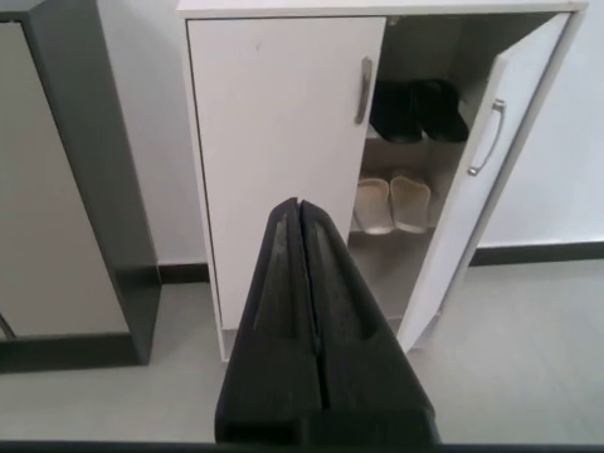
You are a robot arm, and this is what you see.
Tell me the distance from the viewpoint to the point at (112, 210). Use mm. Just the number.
734
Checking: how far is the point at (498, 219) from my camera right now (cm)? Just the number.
119.7
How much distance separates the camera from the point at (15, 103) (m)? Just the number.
0.512
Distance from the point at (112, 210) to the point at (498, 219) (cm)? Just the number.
99.2
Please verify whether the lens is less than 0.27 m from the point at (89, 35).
no
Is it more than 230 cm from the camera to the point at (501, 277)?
no
